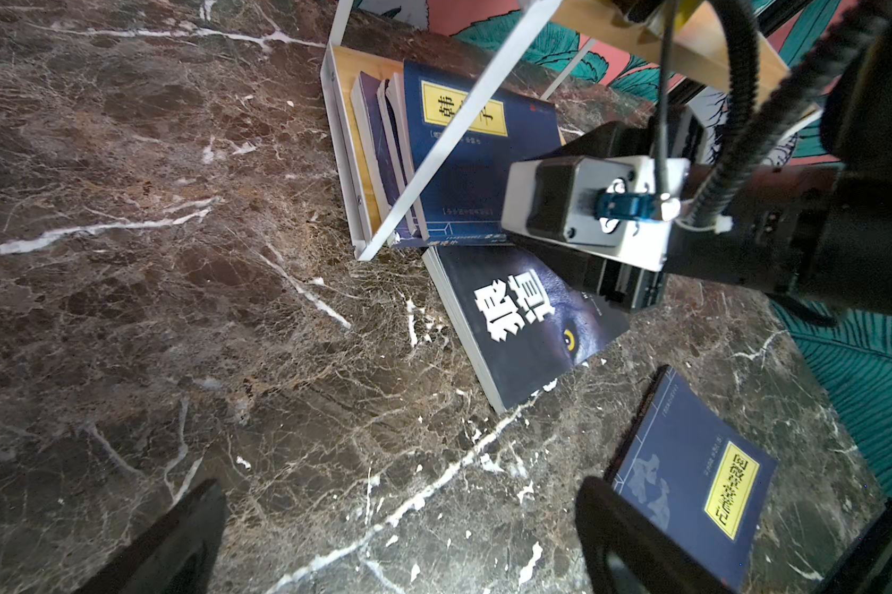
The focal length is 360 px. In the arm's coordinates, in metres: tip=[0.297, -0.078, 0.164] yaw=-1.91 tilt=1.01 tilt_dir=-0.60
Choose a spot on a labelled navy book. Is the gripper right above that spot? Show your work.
Labelled navy book: pixel (530, 326)
Going straight down, the gripper lands at: (297, 500)
Offset right in the image: about 0.193 m
Offset up in the image: about 0.132 m
Image right, in the arm's axes = (cos(yaw), sin(yaw)) = (cos(-1.91), sin(-1.91)) = (-0.333, -0.943)
Image up, in the arm's axes = (-sin(yaw), cos(yaw)) = (0.943, -0.333)
Move = offset right * image right + offset up * image up = 0.193 * (-0.333, -0.943) + 0.132 * (0.943, -0.333) = (0.060, -0.226) m
Target = tip + move = (0.297, -0.078) + (0.060, -0.226) = (0.357, -0.304) m
Length of the move = sqrt(0.060^2 + (-0.226)^2) = 0.234 m
Lined up (within 0.02 m)? 0.234 >= 0.02, so no
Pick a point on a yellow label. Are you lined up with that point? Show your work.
Yellow label: pixel (735, 472)
Going straight down, the gripper lands at: (297, 500)
Offset right in the image: about 0.430 m
Offset up in the image: about 0.020 m
Image right, in the arm's axes = (cos(yaw), sin(yaw)) = (cos(-1.91), sin(-1.91)) = (-0.333, -0.943)
Image up, in the arm's axes = (-sin(yaw), cos(yaw)) = (0.943, -0.333)
Move = offset right * image right + offset up * image up = 0.430 * (-0.333, -0.943) + 0.020 * (0.943, -0.333) = (-0.124, -0.412) m
Target = tip + move = (0.297, -0.078) + (-0.124, -0.412) = (0.173, -0.490) m
Length of the move = sqrt((-0.124)^2 + (-0.412)^2) = 0.430 m
Lined up (within 0.02 m)? 0.430 >= 0.02, so no
